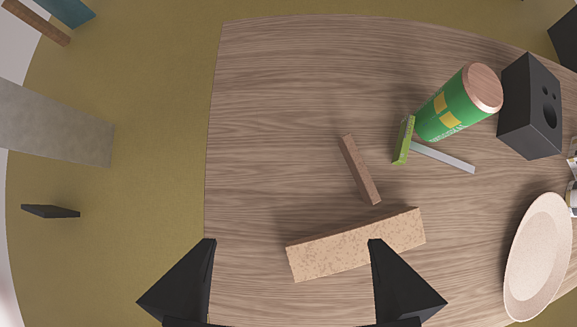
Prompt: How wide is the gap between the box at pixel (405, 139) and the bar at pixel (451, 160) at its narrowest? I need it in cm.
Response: 0.6 centimetres

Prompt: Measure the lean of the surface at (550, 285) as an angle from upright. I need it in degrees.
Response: 55°

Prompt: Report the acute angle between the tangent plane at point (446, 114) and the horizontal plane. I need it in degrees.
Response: 90°

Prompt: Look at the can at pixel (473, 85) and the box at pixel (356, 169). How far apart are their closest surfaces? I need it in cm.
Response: 9.4 centimetres

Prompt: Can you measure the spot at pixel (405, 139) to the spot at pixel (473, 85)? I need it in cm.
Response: 11.5 centimetres

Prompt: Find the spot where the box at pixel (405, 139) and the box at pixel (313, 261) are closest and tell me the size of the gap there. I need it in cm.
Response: 5.4 centimetres

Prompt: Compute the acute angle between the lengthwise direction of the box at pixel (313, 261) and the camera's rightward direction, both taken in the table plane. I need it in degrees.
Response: 15°

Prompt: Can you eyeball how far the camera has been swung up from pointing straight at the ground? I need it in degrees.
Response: 9°

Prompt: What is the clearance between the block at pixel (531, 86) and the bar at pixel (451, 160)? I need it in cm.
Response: 7.4 centimetres

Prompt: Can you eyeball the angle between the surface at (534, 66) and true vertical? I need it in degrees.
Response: 90°

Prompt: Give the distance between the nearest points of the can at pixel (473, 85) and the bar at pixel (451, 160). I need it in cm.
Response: 0.7 centimetres

